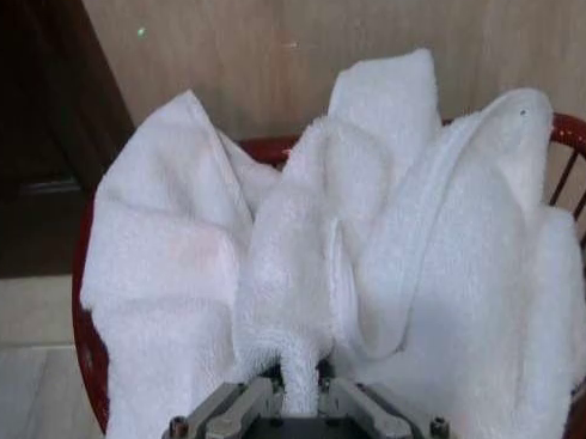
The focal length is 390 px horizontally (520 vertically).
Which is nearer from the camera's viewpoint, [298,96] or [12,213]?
[298,96]

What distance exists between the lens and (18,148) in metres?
0.497

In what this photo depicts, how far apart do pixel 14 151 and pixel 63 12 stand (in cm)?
29.0

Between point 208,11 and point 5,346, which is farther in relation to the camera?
point 5,346

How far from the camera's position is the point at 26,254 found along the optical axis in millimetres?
637

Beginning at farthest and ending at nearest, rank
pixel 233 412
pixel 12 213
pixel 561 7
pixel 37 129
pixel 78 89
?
1. pixel 12 213
2. pixel 37 129
3. pixel 78 89
4. pixel 561 7
5. pixel 233 412

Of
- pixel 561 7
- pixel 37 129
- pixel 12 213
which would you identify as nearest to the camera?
pixel 561 7

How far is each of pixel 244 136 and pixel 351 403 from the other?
0.236m

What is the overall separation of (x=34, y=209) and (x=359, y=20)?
20.82 inches

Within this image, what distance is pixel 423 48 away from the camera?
0.297 m

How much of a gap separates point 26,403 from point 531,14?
0.723 meters

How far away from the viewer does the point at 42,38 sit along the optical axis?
31.3 centimetres

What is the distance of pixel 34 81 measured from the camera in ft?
1.417

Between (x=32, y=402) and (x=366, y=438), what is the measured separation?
633 millimetres

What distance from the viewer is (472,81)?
1.032 ft

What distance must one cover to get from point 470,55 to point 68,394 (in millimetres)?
626

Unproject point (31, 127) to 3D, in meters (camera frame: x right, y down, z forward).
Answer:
(-0.327, -0.086, 0.474)

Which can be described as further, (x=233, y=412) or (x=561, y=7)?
(x=561, y=7)

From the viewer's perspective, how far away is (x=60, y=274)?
677mm

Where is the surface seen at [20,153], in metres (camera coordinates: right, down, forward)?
(-0.362, -0.066, 0.503)

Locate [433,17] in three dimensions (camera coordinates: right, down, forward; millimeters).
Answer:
(99, -107, 284)

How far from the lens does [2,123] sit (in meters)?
0.477

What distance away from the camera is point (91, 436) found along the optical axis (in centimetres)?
54.4
